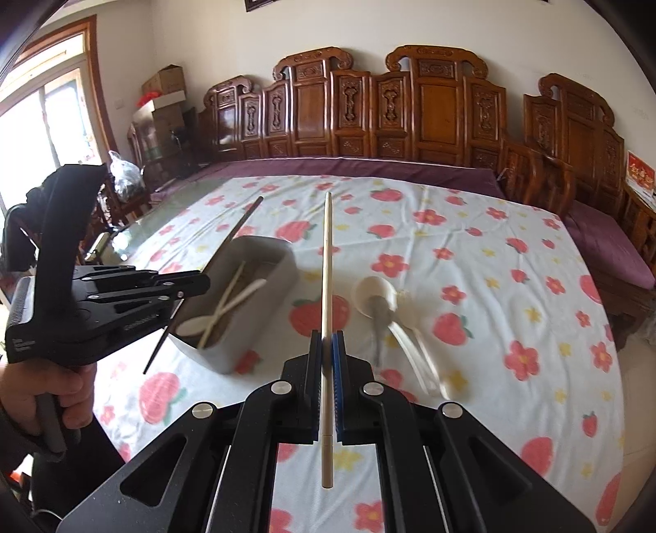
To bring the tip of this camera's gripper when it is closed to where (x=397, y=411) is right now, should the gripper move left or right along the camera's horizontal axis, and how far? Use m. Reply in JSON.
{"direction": "right", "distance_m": 0.021}

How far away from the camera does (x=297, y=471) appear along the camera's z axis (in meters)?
0.184

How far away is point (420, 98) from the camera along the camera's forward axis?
0.947 metres

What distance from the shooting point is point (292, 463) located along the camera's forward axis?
0.625 feet

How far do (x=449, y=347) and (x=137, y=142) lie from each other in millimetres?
2221

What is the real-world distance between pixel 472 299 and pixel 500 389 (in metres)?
0.137

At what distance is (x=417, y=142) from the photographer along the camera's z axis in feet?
3.496

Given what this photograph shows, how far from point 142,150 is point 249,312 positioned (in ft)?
6.642

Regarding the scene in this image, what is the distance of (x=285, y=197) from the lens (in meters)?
0.636

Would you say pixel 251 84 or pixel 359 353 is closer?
pixel 359 353

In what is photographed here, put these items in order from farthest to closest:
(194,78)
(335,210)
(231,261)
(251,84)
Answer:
1. (194,78)
2. (251,84)
3. (335,210)
4. (231,261)

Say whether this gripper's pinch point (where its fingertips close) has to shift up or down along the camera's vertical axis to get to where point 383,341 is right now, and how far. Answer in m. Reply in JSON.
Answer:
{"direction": "down", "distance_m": 0.040}

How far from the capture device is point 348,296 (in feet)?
1.141

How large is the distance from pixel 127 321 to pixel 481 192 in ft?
3.328

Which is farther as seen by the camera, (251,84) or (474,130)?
(251,84)

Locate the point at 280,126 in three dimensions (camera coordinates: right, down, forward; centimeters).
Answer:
(-28.5, -92.3, 134.2)

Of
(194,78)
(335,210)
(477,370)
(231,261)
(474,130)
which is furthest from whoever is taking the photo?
(194,78)

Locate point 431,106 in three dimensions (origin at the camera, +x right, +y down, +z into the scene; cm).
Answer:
(50.6, -82.3, 94.3)

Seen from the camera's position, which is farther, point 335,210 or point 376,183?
point 376,183

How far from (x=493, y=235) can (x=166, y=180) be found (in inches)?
77.74

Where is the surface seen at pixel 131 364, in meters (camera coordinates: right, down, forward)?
(-0.301, 0.136, 0.286)

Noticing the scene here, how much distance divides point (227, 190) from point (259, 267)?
48.9 centimetres

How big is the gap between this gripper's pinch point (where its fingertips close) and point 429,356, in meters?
0.184

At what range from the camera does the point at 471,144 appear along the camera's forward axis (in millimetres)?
941

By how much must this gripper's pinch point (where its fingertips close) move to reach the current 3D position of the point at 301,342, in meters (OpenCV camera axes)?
(-0.031, 0.043, 0.171)

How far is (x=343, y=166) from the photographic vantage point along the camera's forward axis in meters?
1.103

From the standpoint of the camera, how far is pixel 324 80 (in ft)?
3.571
